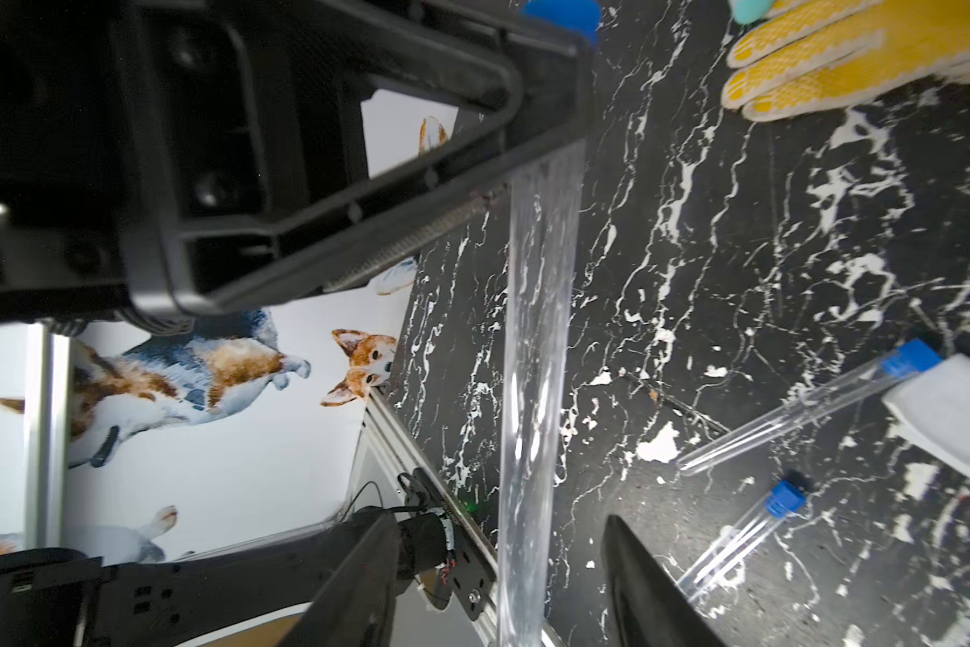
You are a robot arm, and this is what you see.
Drag the test tube near x=913, y=358 horizontally toward the nearest side edge of the frame. Which of its sides is at the back, left or right?
(1) right
(2) left
Answer:
2
If a pan meant to centre the blue cap near x=787, y=497 went the wrong way, which edge of the view would the blue cap near x=787, y=497 drift toward, left or right?
(1) right
(2) left
Answer:
1
To push the blue cap near x=787, y=497 off the nearer of the photo's left and right edges, which side of it do I poke, right or left?
(1) left
(2) right
Answer:
1
Sorting the test tube near x=913, y=358 and the blue cap near x=787, y=497 by pixel row counted from the top, smallest first, which ends up first in the list: the test tube near x=913, y=358 or the blue cap near x=787, y=497?
(1) the blue cap
(2) the test tube
Answer:
2
